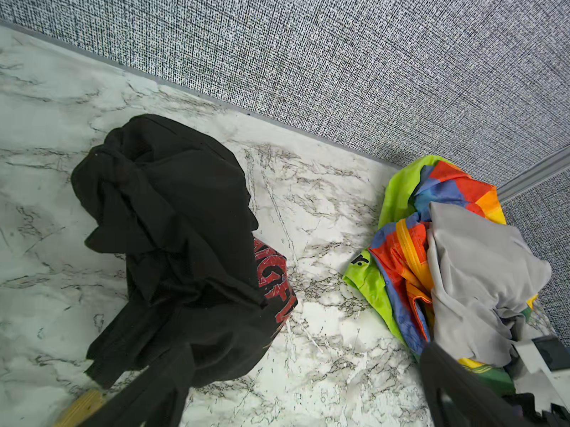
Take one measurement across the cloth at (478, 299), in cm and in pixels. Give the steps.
Real span: about 18.9 cm
Edges: (468, 357), (493, 222)
Span in pixels = sqrt((493 - 468)^2 + (357 - 222)^2) = 137 px
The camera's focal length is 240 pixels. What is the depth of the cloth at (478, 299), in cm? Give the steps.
Distance = focal length * real span / span in pixels = 240 * 18.9 / 137 = 33.1 cm
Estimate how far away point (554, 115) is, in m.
0.561
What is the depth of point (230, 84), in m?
0.446
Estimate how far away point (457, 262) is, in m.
0.345
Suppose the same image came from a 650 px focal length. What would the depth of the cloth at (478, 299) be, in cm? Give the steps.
Distance = focal length * real span / span in pixels = 650 * 18.9 / 137 = 89.7 cm
